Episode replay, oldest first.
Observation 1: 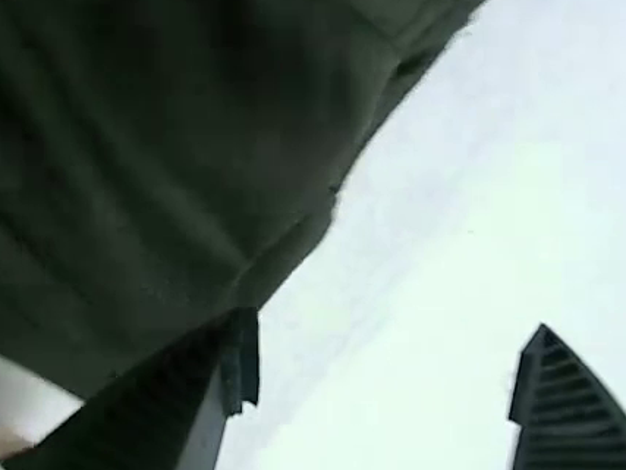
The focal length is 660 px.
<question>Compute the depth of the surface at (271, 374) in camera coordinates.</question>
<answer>That's 7.8 inches.</answer>
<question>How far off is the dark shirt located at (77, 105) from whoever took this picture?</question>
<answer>Depth: 6.5 inches.</answer>
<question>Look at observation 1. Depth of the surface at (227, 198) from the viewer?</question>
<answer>It's about 7.0 inches away.</answer>
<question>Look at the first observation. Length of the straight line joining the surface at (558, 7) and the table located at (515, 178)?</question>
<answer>My estimate is 1.9 inches.</answer>
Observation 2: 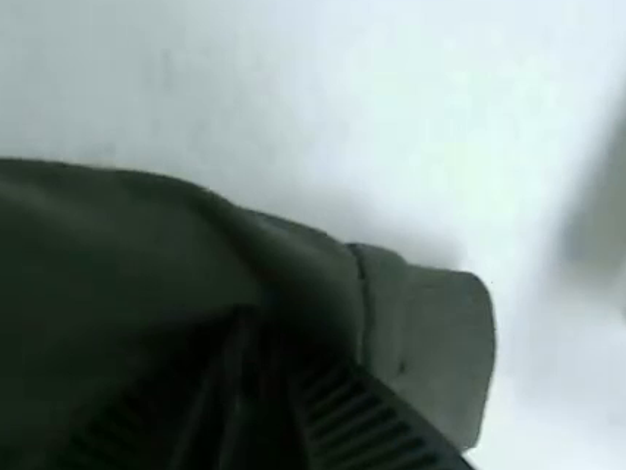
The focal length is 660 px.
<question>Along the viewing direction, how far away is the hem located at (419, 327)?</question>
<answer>That's 4.6 inches.</answer>
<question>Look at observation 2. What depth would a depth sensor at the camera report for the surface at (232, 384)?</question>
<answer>Looks like 4.6 inches.</answer>
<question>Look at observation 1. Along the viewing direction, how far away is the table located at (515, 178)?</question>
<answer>I'd say 7.7 inches.</answer>
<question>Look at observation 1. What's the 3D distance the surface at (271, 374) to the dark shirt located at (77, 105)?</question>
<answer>It comes to 3.7 inches.</answer>
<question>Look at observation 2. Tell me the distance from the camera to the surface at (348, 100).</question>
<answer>Its depth is about 4.4 inches.</answer>
